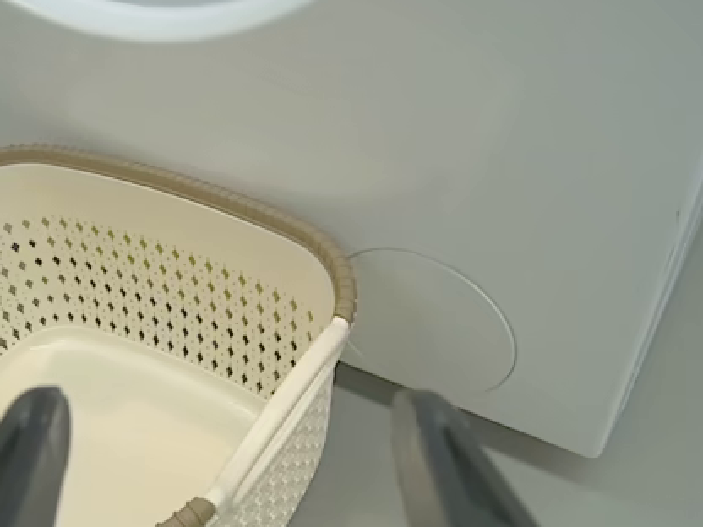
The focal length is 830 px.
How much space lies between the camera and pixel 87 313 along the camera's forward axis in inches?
21.47

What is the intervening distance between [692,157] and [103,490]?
346mm

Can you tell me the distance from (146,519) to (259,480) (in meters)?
0.155

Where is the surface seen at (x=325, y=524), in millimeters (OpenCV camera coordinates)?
(-14, 150, 472)

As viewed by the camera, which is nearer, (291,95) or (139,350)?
(291,95)

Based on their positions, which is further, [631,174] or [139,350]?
[139,350]

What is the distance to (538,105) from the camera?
365 millimetres

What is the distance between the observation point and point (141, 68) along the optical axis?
43.7cm

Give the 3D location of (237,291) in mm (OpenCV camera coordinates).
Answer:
(-67, 16, 490)

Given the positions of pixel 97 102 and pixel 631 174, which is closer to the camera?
pixel 631 174

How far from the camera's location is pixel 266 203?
1.520ft

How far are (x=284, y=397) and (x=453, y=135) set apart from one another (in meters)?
0.139

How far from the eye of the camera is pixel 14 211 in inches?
19.64

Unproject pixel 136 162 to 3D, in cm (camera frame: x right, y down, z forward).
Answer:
(-12.4, -5.9, 48.5)

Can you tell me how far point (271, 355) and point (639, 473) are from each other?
0.738 ft

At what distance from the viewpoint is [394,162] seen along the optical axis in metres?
0.410

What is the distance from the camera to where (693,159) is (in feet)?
1.165

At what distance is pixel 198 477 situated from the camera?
0.487 meters

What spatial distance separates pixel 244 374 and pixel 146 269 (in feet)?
0.295

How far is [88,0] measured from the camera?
1.444 ft

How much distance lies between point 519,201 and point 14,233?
0.990ft
